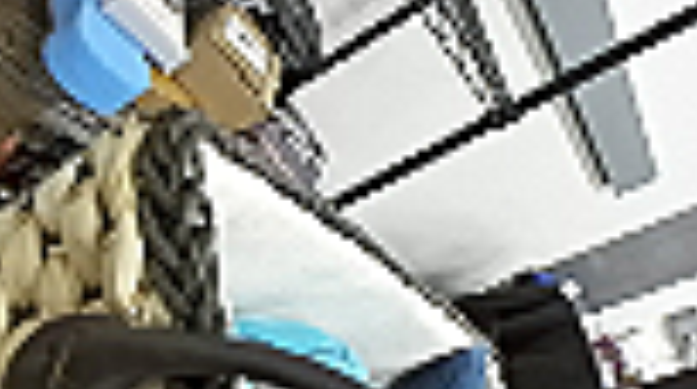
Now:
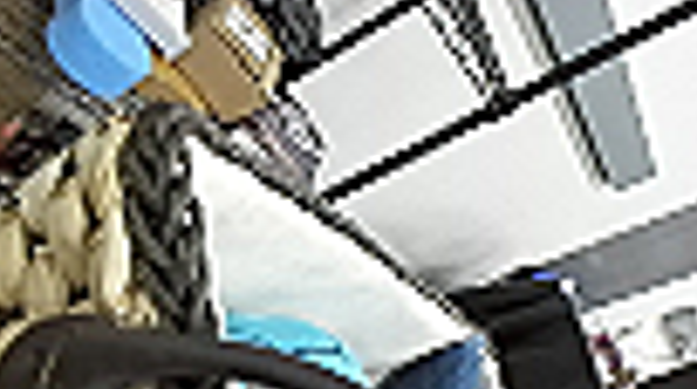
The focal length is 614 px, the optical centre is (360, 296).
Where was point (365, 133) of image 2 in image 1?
[371, 140]
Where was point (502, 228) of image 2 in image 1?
[504, 234]
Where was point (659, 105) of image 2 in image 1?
[659, 106]
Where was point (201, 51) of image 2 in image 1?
[201, 64]
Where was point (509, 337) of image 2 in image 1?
[513, 344]
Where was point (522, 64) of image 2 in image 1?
[522, 70]
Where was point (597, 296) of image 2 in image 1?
[603, 297]
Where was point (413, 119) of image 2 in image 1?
[418, 126]
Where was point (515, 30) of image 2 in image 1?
[515, 36]
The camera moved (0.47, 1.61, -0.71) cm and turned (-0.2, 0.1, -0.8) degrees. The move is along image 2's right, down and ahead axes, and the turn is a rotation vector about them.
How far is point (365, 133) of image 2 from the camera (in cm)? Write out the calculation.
Match in image 1: (371, 140)
Lens distortion: small
Without the rotation = (371, 140) rotated by (0.2, -0.1, 0.8) degrees = (372, 138)
Disparity in x = 372 - 365 = 7 px, too small to triangulate
Depth ≈ 147.0 cm
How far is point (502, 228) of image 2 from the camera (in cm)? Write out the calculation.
Match in image 1: (504, 234)
Lens distortion: small
Without the rotation = (504, 234) rotated by (0.2, -0.1, 0.8) degrees = (504, 234)
Disparity in y = 234 - 228 = 6 px, too small to triangulate
Depth ≈ 187.1 cm
